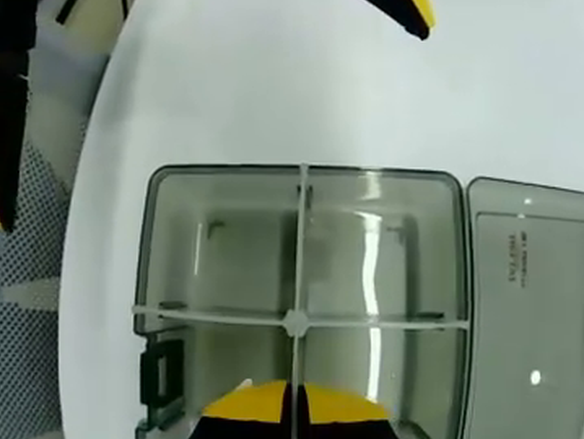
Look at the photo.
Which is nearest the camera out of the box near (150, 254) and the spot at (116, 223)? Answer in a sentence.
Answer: When the box near (150, 254) and the spot at (116, 223) are compared by distance to the camera, the closer is the box near (150, 254).
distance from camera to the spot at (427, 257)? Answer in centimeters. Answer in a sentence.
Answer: The estimated depth of the spot at (427, 257) from the camera is 14.0 centimeters.
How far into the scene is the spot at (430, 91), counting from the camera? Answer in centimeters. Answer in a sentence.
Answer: The estimated depth of the spot at (430, 91) from the camera is 17.6 centimeters.
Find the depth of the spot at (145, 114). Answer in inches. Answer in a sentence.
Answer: From the lens, the spot at (145, 114) is about 7.2 inches away.
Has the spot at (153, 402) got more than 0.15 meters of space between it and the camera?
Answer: no
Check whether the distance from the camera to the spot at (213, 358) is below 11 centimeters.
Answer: no
